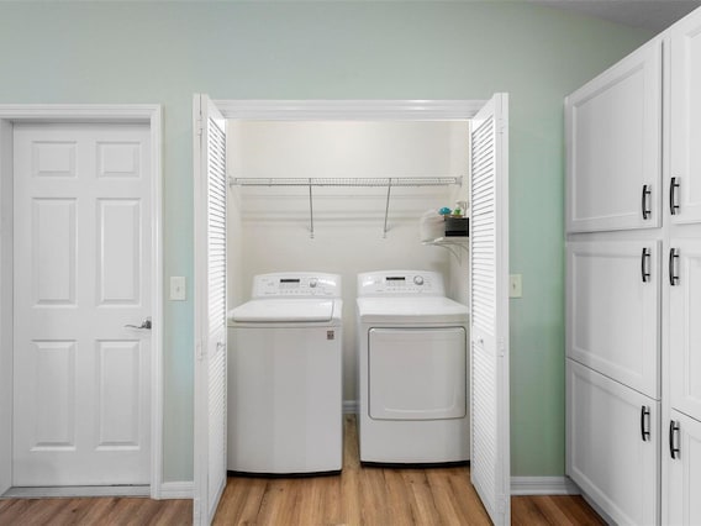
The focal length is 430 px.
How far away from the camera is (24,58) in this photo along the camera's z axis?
2.12 meters

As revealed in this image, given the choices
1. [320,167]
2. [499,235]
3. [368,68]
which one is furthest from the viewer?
[320,167]

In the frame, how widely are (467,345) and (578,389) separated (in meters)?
0.60

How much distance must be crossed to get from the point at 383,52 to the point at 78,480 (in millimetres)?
2707

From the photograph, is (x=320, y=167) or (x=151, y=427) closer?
(x=151, y=427)

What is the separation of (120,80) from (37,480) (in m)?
2.10

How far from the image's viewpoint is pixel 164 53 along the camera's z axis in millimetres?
2146

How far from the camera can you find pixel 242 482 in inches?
93.2

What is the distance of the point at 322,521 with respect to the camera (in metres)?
2.02

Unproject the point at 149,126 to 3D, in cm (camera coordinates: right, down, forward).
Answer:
(-103, -70, 223)

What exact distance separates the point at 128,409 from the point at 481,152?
2.20m

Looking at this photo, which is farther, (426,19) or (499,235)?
(426,19)

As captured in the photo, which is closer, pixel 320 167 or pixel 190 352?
pixel 190 352

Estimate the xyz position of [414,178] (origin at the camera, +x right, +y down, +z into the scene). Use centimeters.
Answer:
(49, -65, 337)

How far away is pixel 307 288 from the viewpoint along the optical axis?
307cm

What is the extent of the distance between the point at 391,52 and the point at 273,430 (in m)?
2.08

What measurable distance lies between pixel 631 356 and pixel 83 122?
2741mm

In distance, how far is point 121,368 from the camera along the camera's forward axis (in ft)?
7.39

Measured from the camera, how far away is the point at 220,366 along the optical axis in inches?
85.8

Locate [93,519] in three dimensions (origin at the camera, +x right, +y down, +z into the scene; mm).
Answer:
(-1203, 1198, 2019)

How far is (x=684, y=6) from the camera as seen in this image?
6.69ft

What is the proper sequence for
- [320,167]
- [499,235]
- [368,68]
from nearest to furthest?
[499,235] → [368,68] → [320,167]

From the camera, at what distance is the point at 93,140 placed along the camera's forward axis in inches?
87.6
